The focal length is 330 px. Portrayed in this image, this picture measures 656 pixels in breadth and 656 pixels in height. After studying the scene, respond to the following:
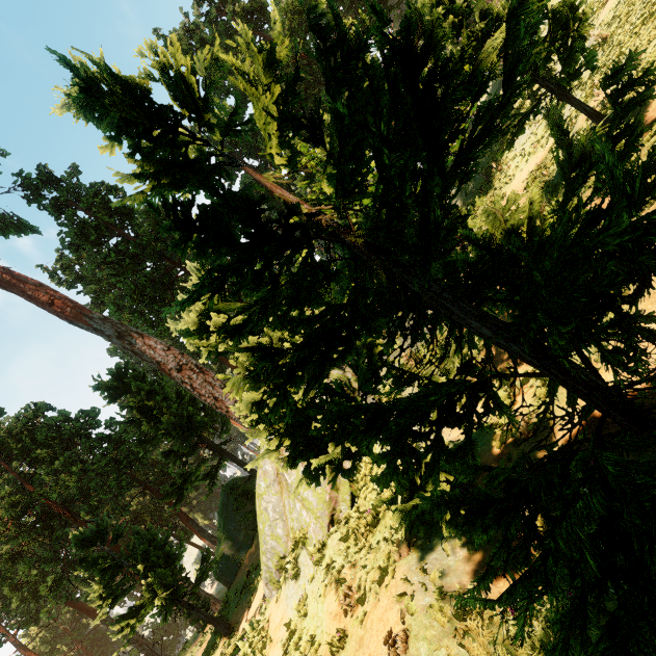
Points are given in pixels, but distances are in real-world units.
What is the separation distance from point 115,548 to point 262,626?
27.3 m

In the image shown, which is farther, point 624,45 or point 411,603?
point 624,45

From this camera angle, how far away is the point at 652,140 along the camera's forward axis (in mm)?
7348

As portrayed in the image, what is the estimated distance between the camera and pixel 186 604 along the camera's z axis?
16.2 m

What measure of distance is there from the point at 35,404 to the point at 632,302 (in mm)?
40166

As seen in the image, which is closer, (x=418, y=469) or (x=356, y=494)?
(x=418, y=469)

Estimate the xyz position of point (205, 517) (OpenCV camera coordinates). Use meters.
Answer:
(-26.65, 41.11, 72.52)

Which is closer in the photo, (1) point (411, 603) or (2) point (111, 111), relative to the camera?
(2) point (111, 111)

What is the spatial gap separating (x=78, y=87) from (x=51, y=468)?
36135mm

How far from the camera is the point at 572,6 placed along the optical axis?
7802 mm

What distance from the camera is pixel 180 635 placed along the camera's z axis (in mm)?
61331

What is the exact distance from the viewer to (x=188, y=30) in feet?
142

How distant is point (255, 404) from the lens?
4507 millimetres

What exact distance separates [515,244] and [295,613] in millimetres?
10329

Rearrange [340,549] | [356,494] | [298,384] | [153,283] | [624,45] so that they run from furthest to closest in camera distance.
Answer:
1. [153,283]
2. [624,45]
3. [356,494]
4. [340,549]
5. [298,384]

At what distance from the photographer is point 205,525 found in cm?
7823

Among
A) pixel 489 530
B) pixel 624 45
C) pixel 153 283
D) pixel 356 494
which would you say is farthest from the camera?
pixel 153 283

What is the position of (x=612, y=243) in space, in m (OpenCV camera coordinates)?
(1.04, -0.31, 1.21)

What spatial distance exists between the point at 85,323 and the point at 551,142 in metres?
27.5

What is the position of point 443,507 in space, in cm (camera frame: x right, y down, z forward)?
(110, 172, 318)

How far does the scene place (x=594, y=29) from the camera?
60.0 ft

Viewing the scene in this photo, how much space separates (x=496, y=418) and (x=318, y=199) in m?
7.05

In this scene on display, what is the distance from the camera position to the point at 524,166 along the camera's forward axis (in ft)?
71.7
